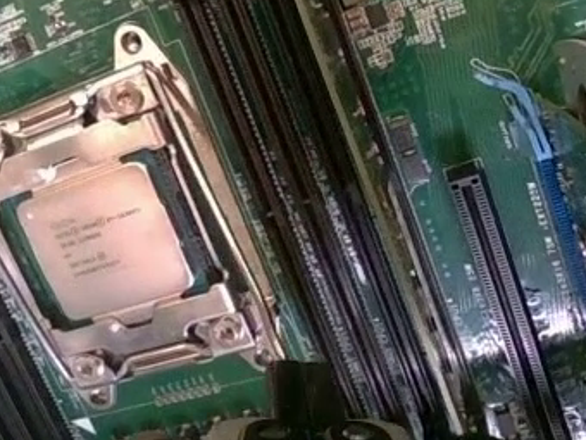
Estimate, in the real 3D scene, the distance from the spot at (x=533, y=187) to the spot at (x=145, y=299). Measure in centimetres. 10.5 cm
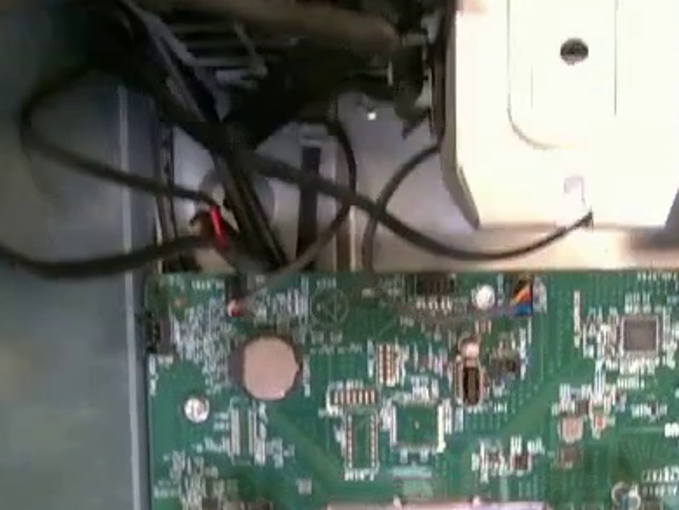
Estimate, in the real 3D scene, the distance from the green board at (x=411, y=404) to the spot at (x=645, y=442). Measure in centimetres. 7.9 cm
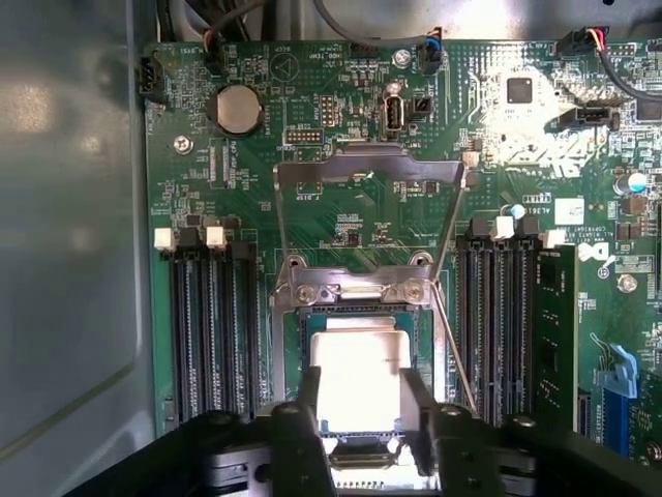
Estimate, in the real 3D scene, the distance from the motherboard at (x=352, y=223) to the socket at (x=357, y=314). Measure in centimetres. 3.9 cm
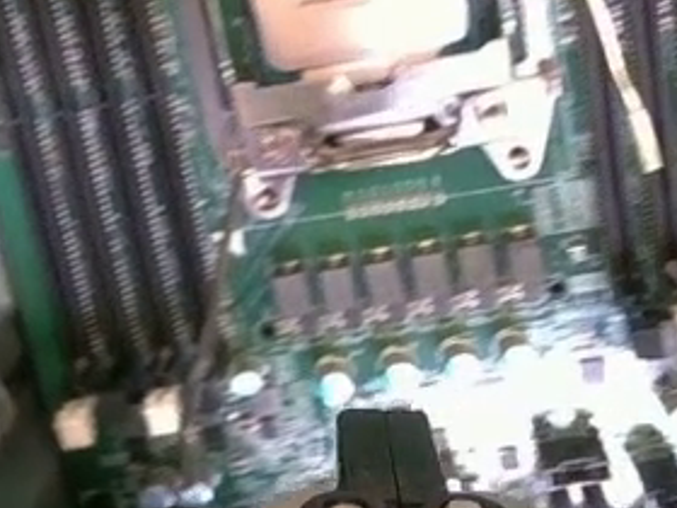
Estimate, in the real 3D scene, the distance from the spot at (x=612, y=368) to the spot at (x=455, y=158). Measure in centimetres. 6.3 cm
